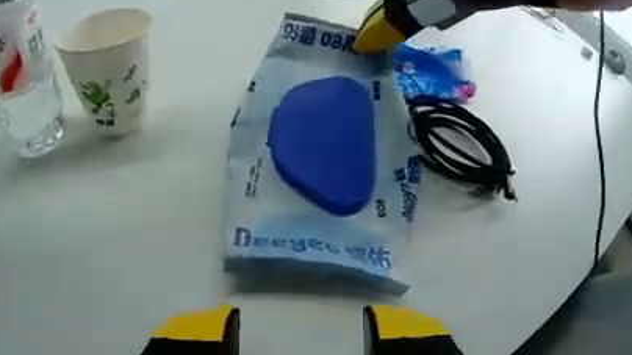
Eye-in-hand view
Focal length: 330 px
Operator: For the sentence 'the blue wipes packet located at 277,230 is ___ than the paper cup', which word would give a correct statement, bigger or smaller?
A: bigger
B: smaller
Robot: A: bigger
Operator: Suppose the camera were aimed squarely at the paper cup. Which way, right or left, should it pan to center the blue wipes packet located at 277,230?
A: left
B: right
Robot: B: right
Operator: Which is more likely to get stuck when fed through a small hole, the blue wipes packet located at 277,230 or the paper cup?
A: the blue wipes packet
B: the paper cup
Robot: A: the blue wipes packet
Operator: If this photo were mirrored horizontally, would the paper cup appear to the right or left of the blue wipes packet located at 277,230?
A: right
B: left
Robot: A: right
